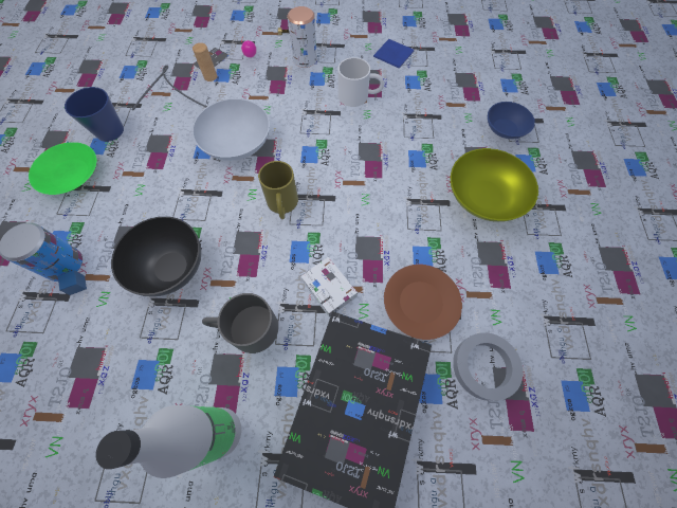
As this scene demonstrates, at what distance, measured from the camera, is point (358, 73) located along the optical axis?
34.64 inches

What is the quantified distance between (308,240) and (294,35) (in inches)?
20.69

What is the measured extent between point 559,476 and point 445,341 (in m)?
0.262

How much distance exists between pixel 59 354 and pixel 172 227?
29.8 centimetres

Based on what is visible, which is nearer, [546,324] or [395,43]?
[546,324]

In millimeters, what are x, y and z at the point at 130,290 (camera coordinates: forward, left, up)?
(615, 362, -64)

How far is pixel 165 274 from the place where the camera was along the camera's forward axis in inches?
27.35

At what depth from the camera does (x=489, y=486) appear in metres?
0.555

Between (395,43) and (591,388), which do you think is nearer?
(591,388)

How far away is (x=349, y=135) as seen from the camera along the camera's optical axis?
846mm

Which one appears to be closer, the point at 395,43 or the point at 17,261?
the point at 17,261

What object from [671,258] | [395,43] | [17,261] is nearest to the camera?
[17,261]

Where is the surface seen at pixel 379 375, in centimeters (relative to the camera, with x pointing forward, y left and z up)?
(57.1, -6.6, -19.6)

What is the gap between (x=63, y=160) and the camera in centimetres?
80.7

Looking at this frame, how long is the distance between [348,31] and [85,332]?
99.0 cm

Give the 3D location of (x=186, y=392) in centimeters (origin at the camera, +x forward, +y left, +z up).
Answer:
(61.0, 26.2, -23.9)

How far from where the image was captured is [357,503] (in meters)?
0.500

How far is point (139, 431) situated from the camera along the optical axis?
340 millimetres

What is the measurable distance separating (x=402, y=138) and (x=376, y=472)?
0.688 m

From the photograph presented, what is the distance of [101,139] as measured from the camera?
828mm

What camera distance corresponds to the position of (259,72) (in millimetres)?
935

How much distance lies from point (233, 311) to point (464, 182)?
559mm

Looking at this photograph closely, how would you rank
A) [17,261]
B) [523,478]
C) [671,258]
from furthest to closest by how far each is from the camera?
[671,258]
[17,261]
[523,478]
